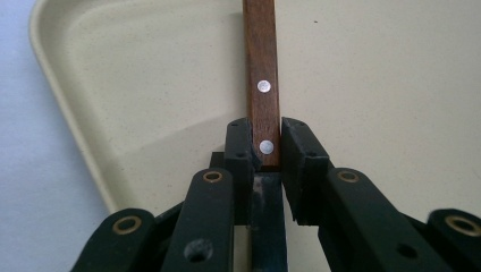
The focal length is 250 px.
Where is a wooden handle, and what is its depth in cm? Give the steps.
Position in the image: (259, 15)
Opposite edges: (248, 85), (277, 84)
Size in the image = sqrt((277 - 248)**2 + (85 - 84)**2) = 29 px
Real size ~ 1.2 cm
Depth = focal length * real size / size in the image = 250 * 1.2 / 29 = 10.3 cm
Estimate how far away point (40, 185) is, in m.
0.090
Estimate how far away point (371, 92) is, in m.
0.153
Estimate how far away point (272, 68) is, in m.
0.103
